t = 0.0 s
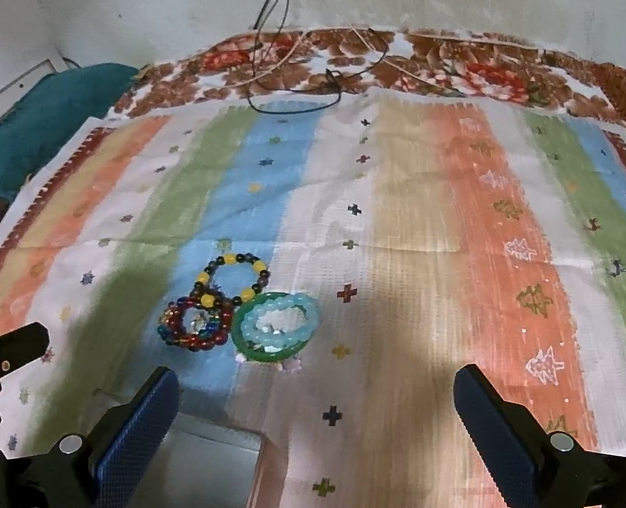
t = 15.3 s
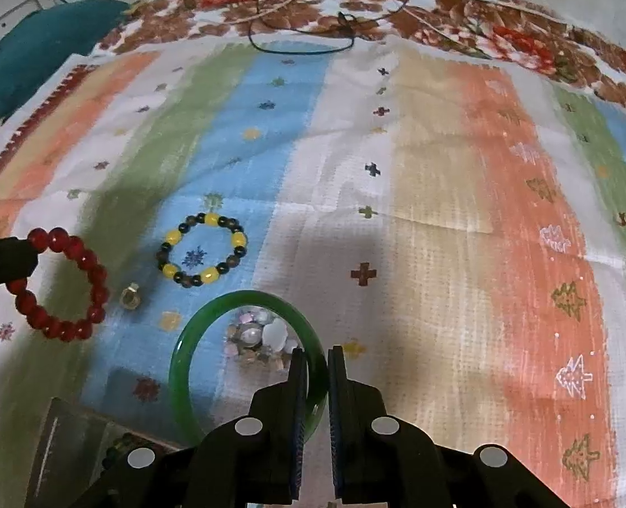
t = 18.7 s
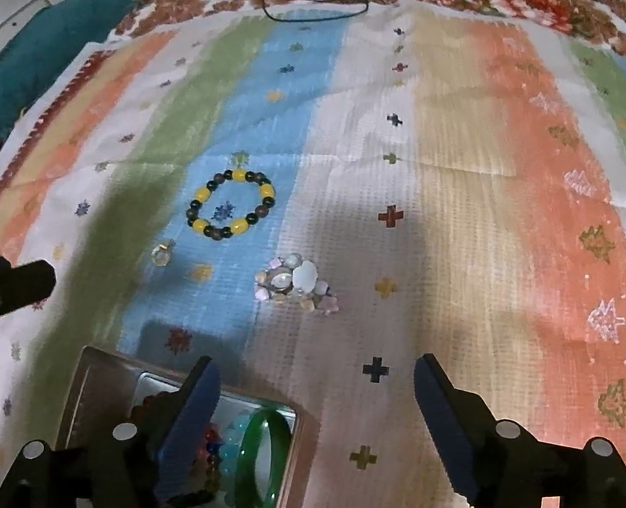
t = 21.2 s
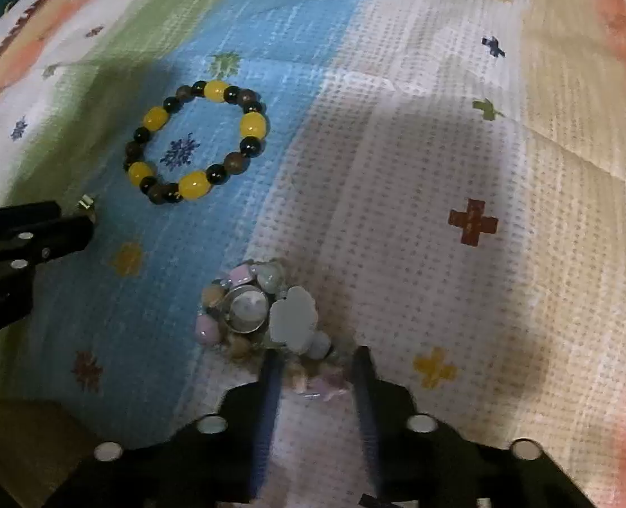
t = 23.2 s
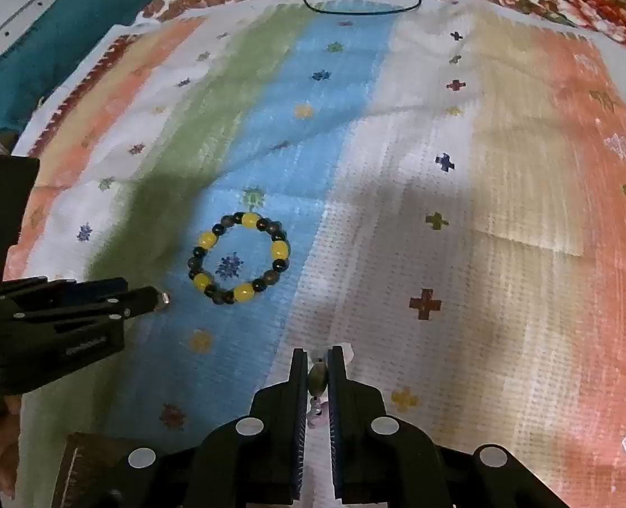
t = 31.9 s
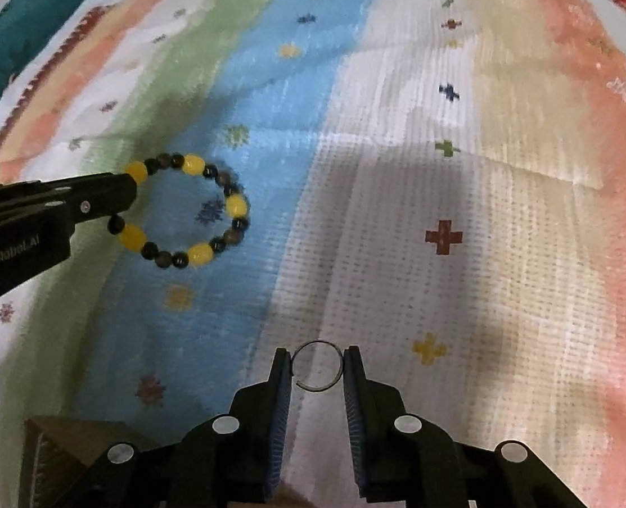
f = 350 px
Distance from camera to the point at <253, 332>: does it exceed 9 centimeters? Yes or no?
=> Yes
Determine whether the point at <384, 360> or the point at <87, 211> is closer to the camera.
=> The point at <87, 211>
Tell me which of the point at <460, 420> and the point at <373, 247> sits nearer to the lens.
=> The point at <460, 420>
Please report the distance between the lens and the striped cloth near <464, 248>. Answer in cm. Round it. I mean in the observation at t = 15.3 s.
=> 27 centimeters
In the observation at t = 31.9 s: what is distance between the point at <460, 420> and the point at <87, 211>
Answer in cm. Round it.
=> 19 centimeters
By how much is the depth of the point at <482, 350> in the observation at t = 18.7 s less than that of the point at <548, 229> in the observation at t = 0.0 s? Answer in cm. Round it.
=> 15 centimeters
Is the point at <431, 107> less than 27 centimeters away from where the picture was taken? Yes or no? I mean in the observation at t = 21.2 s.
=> Yes
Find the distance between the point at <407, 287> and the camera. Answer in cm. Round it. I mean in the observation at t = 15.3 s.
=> 25 centimeters
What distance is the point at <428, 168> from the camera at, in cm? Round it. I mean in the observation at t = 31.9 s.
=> 19 centimeters
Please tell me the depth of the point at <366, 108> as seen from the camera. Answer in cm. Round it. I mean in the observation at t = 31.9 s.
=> 22 centimeters
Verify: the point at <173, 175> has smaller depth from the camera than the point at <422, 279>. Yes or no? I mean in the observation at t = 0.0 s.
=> No
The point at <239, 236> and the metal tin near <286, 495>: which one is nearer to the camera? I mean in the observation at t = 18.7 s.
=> The metal tin near <286, 495>
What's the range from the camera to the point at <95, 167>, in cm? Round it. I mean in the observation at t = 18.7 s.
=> 35 centimeters
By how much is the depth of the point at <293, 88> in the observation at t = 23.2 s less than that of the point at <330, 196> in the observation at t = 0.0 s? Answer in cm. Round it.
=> 7 centimeters
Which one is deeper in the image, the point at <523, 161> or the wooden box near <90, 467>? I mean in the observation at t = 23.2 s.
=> The point at <523, 161>
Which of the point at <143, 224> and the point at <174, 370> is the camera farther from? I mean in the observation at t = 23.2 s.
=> The point at <143, 224>
